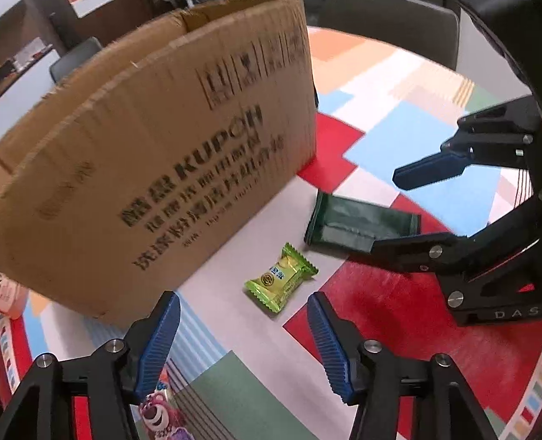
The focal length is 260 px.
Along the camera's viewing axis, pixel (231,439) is 124 millimeters out.
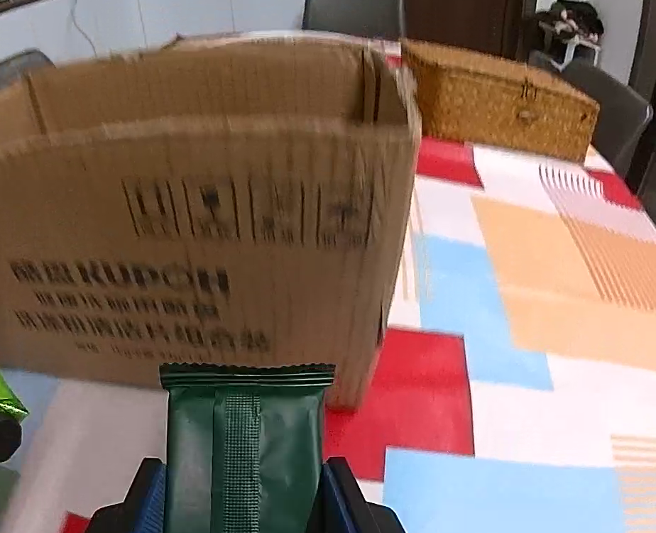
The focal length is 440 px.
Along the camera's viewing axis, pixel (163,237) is 148 millimeters out.
